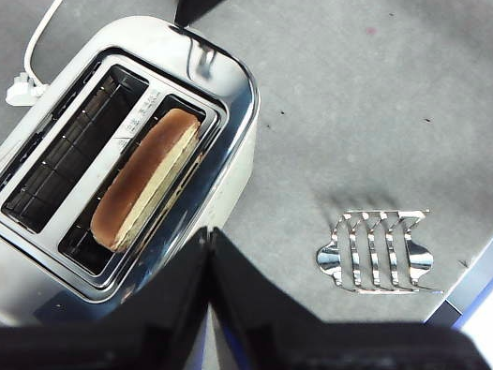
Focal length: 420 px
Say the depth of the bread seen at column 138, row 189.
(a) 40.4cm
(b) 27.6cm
b
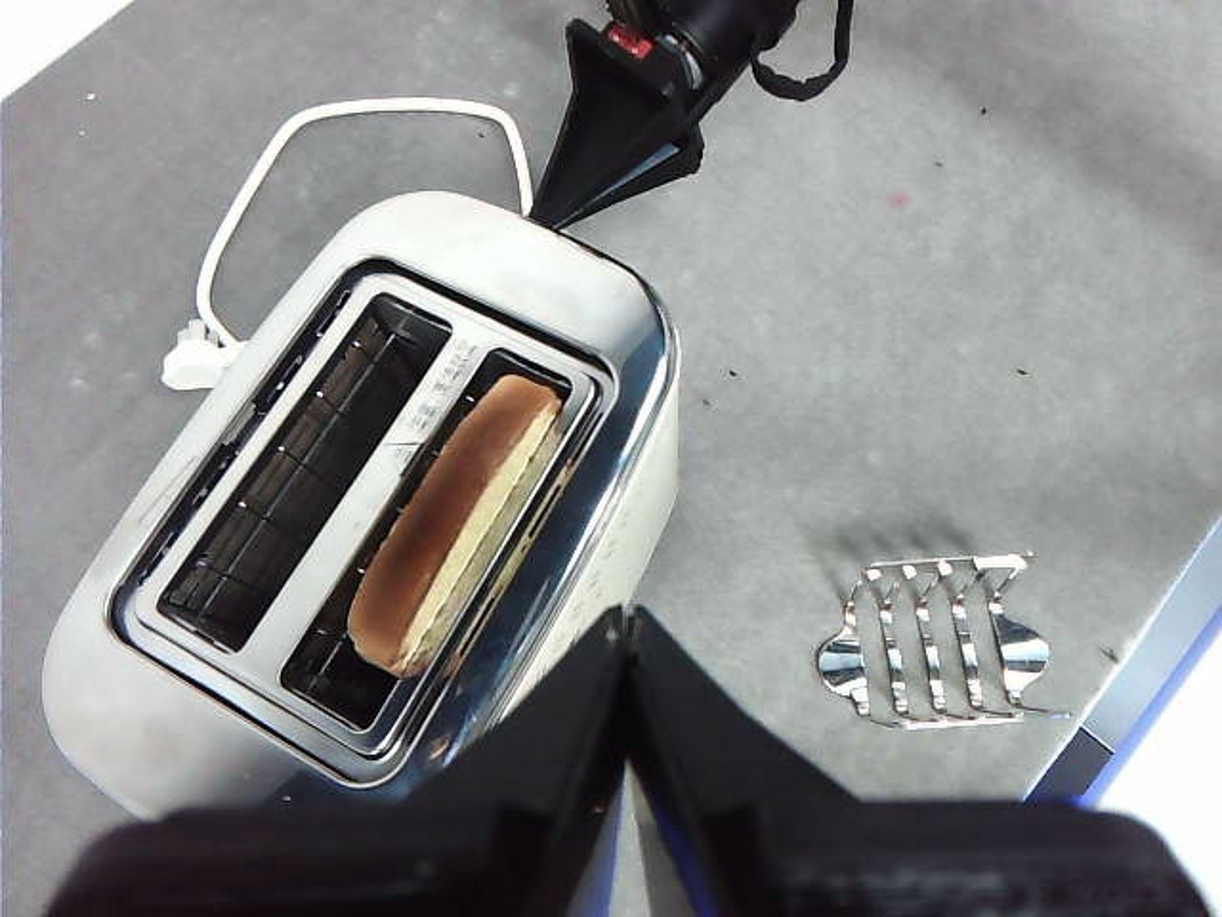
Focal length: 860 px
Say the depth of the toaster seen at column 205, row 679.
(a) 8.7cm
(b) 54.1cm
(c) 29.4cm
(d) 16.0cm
c
